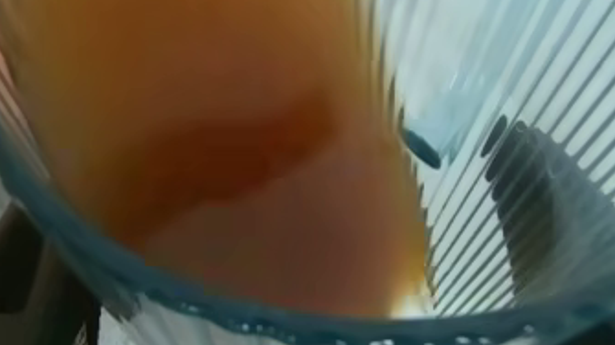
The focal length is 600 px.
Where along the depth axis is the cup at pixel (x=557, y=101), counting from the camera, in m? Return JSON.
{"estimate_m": 0.117}

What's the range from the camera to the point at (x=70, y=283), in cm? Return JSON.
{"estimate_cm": 8.2}

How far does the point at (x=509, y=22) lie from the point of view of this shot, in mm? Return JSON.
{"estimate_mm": 124}

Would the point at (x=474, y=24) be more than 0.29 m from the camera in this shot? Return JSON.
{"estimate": false}

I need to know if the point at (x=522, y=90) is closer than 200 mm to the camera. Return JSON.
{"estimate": true}

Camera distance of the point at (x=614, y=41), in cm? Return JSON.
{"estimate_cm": 10.6}

